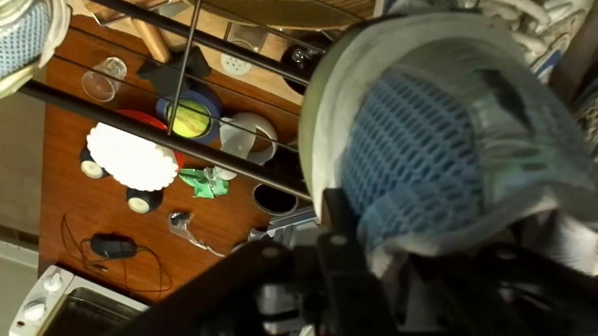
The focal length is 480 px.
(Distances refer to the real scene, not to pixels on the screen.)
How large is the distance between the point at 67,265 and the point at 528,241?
1.17 meters

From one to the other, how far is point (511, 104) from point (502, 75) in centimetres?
1.3

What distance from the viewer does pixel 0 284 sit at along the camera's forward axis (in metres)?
2.33

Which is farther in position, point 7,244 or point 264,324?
point 7,244

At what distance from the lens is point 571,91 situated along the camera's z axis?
28.6cm

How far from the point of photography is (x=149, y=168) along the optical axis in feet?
2.48

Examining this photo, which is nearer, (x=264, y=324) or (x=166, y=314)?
(x=166, y=314)

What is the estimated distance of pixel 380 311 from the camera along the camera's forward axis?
0.09 m

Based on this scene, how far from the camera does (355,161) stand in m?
0.15

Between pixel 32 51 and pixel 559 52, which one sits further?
pixel 32 51

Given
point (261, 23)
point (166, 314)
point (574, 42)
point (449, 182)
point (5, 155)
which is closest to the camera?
point (166, 314)

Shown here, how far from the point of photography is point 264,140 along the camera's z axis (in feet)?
2.48

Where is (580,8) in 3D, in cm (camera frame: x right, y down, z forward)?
(13.1, -7.5, 23.5)

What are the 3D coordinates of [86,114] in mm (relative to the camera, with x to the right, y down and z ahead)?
(-176, -45, 384)

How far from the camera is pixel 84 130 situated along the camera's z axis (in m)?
0.81

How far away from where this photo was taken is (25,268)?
243.8 centimetres

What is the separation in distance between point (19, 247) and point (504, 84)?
2820 millimetres

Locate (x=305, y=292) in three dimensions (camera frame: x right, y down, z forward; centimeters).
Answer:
(0.2, 3.2, 12.3)

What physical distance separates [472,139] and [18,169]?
2294 millimetres

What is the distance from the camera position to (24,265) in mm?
2443

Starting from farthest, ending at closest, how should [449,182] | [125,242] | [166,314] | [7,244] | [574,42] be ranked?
1. [7,244]
2. [125,242]
3. [574,42]
4. [449,182]
5. [166,314]

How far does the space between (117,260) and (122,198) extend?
0.22m

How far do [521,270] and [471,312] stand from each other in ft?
0.10
